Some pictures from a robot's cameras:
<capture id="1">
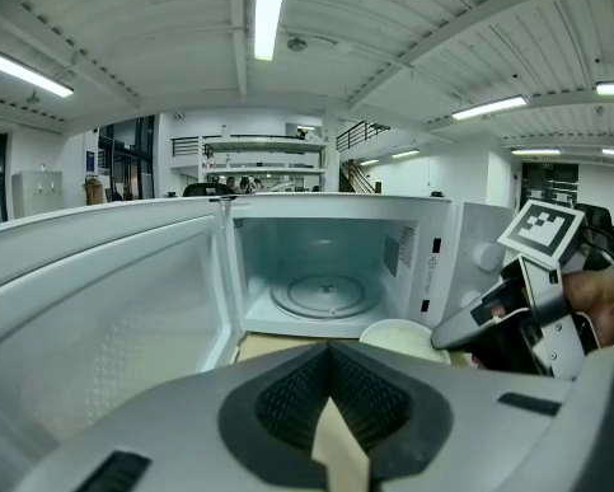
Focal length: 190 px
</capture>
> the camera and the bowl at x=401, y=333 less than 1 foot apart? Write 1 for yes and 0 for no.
1
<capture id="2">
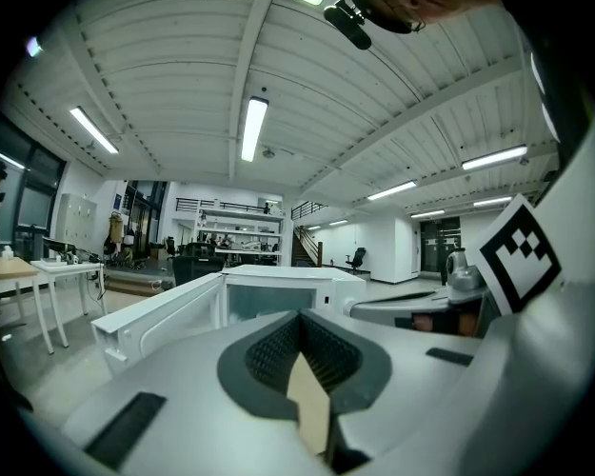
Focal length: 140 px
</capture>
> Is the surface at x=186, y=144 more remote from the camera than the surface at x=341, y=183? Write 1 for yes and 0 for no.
0
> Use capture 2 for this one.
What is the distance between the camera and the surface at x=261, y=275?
1.4 feet.
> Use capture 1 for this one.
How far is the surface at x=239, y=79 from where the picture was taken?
Maybe 7.0 feet.
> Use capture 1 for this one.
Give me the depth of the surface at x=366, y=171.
Maybe 17.8 feet.
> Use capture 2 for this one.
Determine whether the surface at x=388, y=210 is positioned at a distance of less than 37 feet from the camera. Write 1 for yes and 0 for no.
1
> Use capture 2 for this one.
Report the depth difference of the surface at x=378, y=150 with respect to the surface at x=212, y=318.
by 6.1 feet
